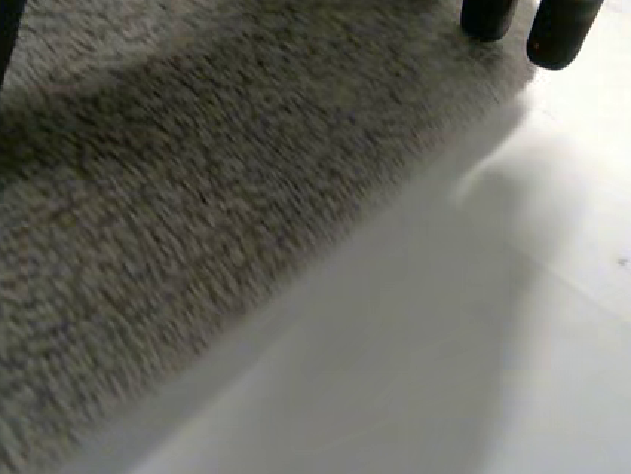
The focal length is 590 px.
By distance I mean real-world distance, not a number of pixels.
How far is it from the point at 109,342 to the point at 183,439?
2.3 centimetres

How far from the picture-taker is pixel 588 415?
12.6cm

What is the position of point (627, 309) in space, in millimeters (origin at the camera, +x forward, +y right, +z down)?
(154, 81, 19)

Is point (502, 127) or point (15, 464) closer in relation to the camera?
point (15, 464)

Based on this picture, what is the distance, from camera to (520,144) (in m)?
0.207

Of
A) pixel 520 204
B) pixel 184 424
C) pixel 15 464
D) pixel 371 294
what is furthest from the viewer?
pixel 520 204

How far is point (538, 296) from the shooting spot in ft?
0.492

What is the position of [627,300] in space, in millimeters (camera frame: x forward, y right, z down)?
(156, 83, 17)

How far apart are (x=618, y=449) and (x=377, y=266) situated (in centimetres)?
6.3

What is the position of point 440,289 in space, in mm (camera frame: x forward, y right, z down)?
(143, 30, 12)

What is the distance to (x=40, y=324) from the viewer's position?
0.084 m

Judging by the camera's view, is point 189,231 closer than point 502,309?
Yes

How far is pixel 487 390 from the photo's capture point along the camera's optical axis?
125 millimetres

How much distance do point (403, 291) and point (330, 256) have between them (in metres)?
0.019

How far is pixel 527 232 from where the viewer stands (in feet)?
0.555

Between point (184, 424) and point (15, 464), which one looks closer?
point (15, 464)

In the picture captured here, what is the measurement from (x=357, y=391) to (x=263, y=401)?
0.019 metres

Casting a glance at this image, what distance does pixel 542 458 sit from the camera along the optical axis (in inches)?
4.55

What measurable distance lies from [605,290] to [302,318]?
0.087 meters

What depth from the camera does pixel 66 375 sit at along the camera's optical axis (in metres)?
0.082

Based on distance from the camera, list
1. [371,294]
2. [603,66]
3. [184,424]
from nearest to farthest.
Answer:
[184,424], [371,294], [603,66]

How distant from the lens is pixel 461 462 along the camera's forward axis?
111mm

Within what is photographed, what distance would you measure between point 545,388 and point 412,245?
4.6 cm
